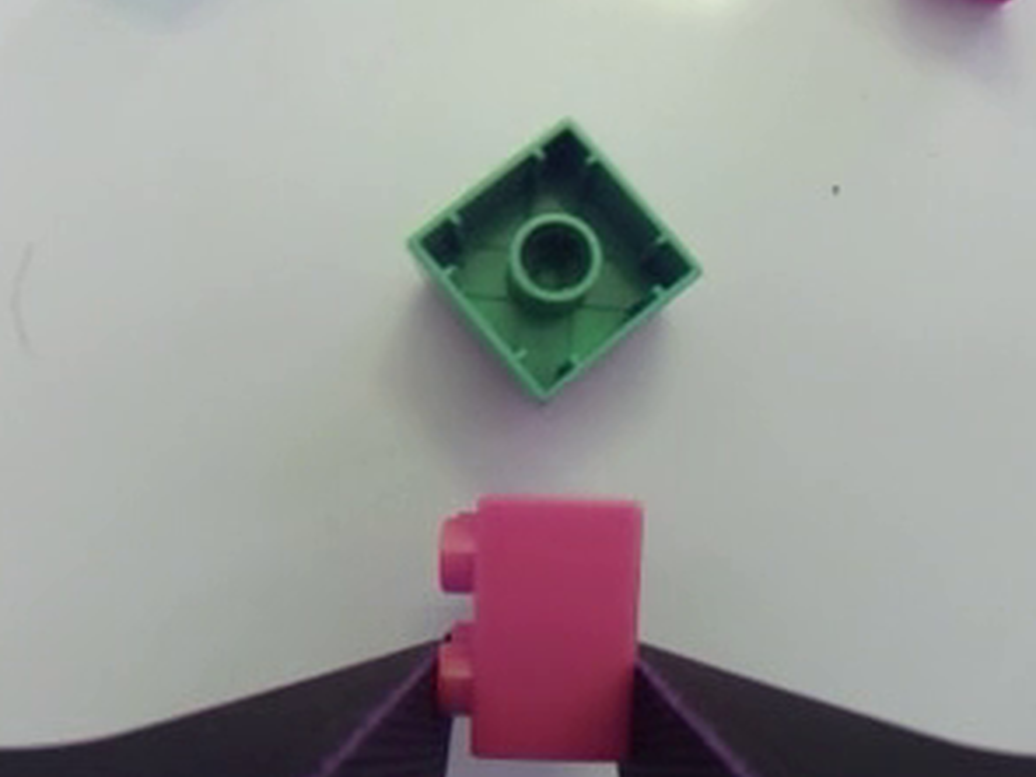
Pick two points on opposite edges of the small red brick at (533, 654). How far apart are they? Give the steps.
True size ~ 3.5 cm
Endpoints: (528, 762), (542, 500)
Size in the image = sqrt((542 - 528)**2 + (762 - 500)**2) = 262 px
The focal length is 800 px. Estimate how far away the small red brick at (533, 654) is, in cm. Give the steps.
Depth = focal length * true size / size in the image = 800 * 3.5 / 262 = 10.7 cm
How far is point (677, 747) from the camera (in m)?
0.076
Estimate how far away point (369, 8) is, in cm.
13.3
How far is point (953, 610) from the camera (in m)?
0.138
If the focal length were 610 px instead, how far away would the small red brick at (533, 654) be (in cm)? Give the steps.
Depth = focal length * true size / size in the image = 610 * 3.5 / 262 = 8.1 cm
